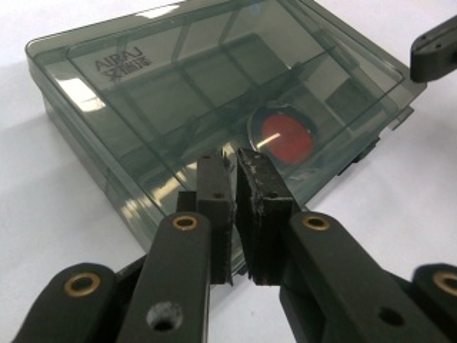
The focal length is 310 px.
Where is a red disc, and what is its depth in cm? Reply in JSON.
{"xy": [286, 135], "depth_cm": 22.0}
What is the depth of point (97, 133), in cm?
13.9
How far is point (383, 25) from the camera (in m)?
0.36
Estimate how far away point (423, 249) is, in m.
0.22
